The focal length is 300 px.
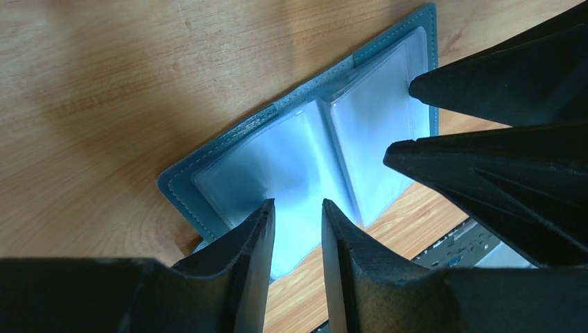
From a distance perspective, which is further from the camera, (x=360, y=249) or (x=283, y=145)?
(x=283, y=145)

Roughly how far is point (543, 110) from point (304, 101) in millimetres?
108

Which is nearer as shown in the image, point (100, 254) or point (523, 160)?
point (523, 160)

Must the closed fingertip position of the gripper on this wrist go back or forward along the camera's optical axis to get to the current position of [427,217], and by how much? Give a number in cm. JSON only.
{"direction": "forward", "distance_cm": 12.2}

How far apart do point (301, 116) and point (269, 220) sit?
4.9cm

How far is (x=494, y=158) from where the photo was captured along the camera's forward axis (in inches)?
3.91

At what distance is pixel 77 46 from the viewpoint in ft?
0.285

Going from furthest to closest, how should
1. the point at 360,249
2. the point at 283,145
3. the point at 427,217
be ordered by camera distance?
the point at 427,217 > the point at 283,145 > the point at 360,249

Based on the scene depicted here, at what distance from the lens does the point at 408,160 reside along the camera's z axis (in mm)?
128

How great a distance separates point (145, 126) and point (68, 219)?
44 millimetres

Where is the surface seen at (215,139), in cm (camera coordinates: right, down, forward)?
(-3.4, -1.2, 12.3)

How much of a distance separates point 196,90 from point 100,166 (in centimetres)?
4.3

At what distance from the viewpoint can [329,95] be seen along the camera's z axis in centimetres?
13.4

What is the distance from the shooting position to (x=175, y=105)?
10.9 cm

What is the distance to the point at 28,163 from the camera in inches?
3.68

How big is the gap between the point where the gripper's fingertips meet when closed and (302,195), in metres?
0.010

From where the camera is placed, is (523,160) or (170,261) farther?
(170,261)

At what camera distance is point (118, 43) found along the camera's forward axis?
0.092 meters

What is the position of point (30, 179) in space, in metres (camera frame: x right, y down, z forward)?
(-0.087, 0.003, 0.096)

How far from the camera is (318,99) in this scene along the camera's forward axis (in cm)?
13.5

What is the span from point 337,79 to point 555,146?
3.35 inches

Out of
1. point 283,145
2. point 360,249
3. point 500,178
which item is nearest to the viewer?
point 360,249

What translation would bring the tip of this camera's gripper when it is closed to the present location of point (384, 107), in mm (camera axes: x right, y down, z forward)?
(45, -50, 6)

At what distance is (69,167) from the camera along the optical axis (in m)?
0.100

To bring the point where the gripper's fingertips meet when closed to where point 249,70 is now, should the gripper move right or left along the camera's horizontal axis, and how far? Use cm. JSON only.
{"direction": "left", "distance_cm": 1.8}

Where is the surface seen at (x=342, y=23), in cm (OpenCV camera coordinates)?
(1.9, -6.4, 13.1)
